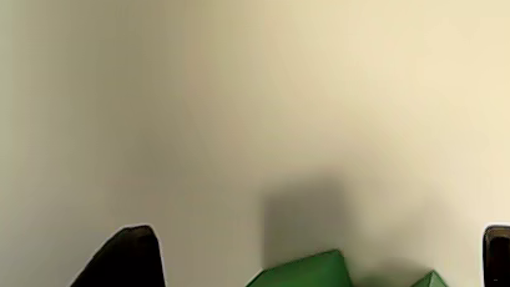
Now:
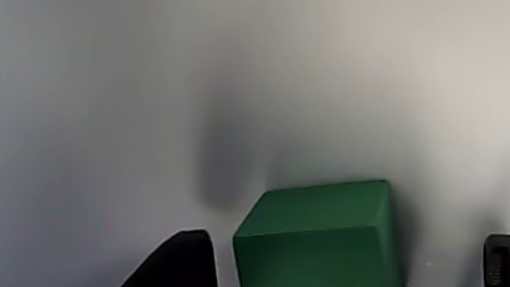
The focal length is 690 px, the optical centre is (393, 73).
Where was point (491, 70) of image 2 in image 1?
[395, 166]
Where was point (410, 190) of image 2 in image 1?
[363, 250]
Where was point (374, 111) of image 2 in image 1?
[329, 205]
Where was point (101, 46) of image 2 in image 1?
[157, 192]
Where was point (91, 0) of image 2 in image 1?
[145, 165]
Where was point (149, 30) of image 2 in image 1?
[184, 178]
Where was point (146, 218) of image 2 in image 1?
out of view
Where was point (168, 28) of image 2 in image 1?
[196, 175]
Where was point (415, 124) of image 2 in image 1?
[356, 208]
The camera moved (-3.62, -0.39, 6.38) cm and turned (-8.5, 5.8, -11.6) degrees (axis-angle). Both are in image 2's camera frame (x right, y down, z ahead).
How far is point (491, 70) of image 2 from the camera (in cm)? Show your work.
Match in image 1: (395, 166)
Lens distortion: small
Without the rotation = (395, 166) rotated by (8.5, -5.8, 11.6) degrees = (317, 55)
Shift in x = 317 - 491 = -174 px
Pixels from centre = 317 - 393 = -76 px
Depth = (focal length * move right - pixels from centre * move ahead) / shift = (690 * (-3.62) - (-76) * 6.38) / (-174) = (-2497.8 - (-484.88)) / (-174) = -2012.92 / (-174) = 11.6 cm
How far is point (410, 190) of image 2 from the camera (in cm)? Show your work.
Match in image 1: (363, 250)
Lens distortion: too large to triangulate
Estimated depth ≈ 11.8 cm
